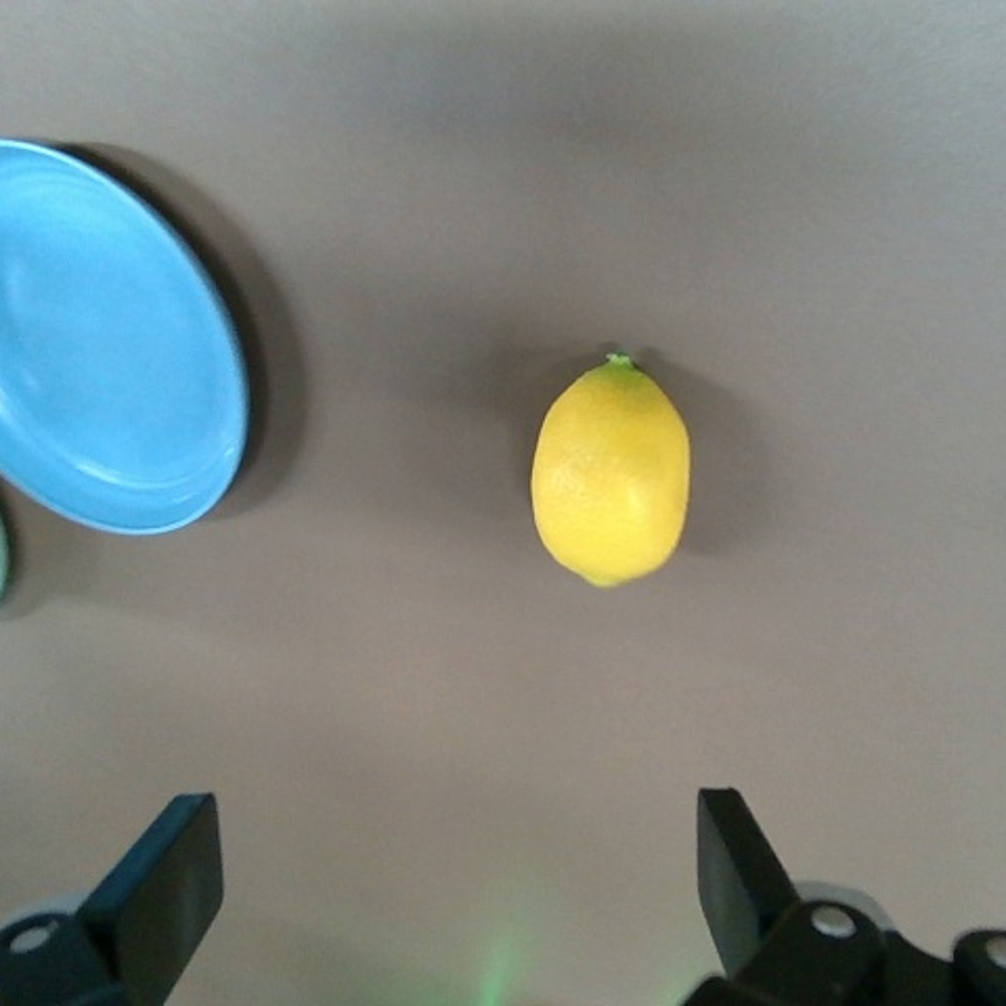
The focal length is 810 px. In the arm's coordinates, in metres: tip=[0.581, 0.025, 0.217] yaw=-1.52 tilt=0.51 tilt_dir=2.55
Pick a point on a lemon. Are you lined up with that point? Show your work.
Lemon: pixel (615, 445)
Going straight down, the gripper lands at: (617, 465)
Offset right in the picture ≈ -0.003 m
Offset up in the picture ≈ 0.005 m
Picture right, in the arm's axes = (cos(yaw), sin(yaw)) = (cos(-1.52), sin(-1.52)) = (0.051, -0.999)
Picture up, in the arm's axes = (-sin(yaw), cos(yaw)) = (0.999, 0.051)
Move = offset right × picture right + offset up × picture up = -0.003 × (0.051, -0.999) + 0.005 × (0.999, 0.051) = (0.005, 0.003) m
Goal = tip + move = (0.581, 0.025) + (0.005, 0.003) = (0.586, 0.028) m
Length of the move = √(0.005² + 0.003²) = 0.006 m
Lined up (within 0.02 m)? 0.006 < 0.02, so yes
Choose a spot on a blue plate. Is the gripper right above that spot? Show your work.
Blue plate: pixel (70, 330)
Going straight down, the gripper lands at: (617, 465)
Offset right in the picture ≈ -0.292 m
Offset up in the picture ≈ 0.010 m
Picture right, in the arm's axes = (cos(yaw), sin(yaw)) = (cos(-1.52), sin(-1.52)) = (0.051, -0.999)
Picture up, in the arm's axes = (-sin(yaw), cos(yaw)) = (0.999, 0.051)
Move = offset right × picture right + offset up × picture up = -0.292 × (0.051, -0.999) + 0.010 × (0.999, 0.051) = (-0.005, 0.292) m
Goal = tip + move = (0.581, 0.025) + (-0.005, 0.292) = (0.576, 0.317) m
Length of the move = √((-0.005)² + 0.292²) = 0.292 m
Lined up (within 0.02 m)? 0.292 ≥ 0.02, so no
